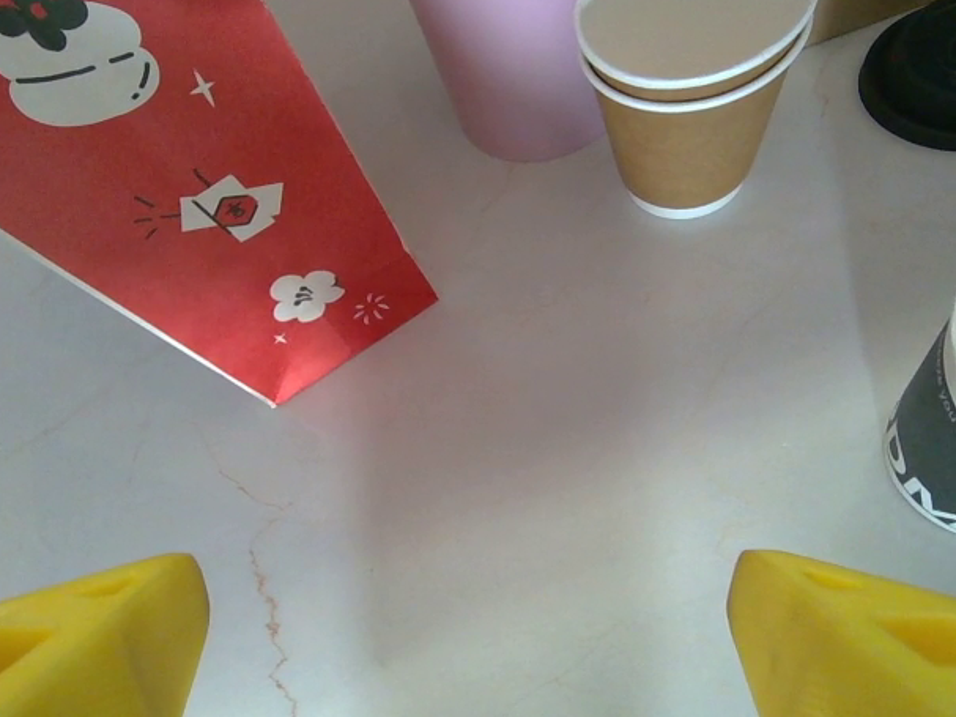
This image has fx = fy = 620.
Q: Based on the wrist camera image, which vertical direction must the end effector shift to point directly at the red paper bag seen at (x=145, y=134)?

It has to go up to point at the red paper bag.

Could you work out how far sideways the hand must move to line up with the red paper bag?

Probably 99 mm left.

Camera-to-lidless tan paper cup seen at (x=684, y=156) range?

About 264 mm.

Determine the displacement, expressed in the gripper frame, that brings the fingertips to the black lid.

Travel 211 mm right, 62 mm up and 250 mm forward.

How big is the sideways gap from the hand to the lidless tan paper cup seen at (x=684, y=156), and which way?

Roughly 95 mm right for the lidless tan paper cup seen at (x=684, y=156).

